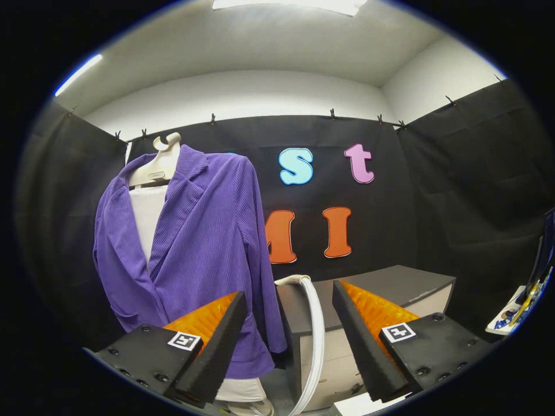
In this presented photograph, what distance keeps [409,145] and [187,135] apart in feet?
5.077

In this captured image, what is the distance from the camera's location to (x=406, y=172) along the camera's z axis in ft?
3.331

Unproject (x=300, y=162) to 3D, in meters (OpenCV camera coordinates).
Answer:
(0.124, -0.289, 1.015)

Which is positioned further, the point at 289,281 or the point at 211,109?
the point at 211,109

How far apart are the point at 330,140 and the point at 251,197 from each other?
893 mm

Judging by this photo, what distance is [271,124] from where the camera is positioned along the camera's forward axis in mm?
1080

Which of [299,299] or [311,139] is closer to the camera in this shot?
[299,299]

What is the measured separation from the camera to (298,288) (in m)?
0.567

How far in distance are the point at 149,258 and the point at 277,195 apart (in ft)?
2.509

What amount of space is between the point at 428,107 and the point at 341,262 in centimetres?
184.7

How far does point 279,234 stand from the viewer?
3.165 feet

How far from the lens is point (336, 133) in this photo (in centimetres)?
106.1

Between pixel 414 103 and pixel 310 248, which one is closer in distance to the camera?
pixel 310 248

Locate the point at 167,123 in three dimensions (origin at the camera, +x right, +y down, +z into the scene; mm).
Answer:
(-964, -847, 1280)

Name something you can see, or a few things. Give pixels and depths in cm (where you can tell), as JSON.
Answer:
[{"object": "pale hanger", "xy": [159, 164]}, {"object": "desk", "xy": [406, 284], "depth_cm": 45.4}, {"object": "purple ribbed jacket", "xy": [209, 242], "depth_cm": 31.6}, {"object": "white form", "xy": [148, 216], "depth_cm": 32.7}, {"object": "white hose", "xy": [315, 329]}]

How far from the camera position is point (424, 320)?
0.056 meters

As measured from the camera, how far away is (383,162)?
1027mm

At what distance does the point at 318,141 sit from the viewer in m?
1.046
